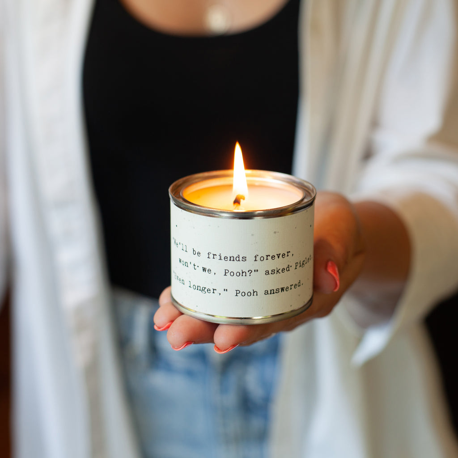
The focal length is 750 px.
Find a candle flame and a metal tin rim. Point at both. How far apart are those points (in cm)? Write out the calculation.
Candle flame: at (239, 176), depth ~ 38.9 cm
Metal tin rim: at (243, 215), depth ~ 36.6 cm
Difference across the image ~ 2.1 cm
Depth difference = 38.9 - 36.6 = 2.3 cm
Straight-line distance = sqrt(difference across the image**2 + depth difference**2) = sqrt(2.1**2 + 2.3**2) = 3.1 cm
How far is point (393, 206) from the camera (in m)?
0.553
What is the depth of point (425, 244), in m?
0.558
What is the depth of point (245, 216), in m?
0.366
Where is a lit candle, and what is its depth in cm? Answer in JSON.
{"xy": [241, 245], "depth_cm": 37.2}
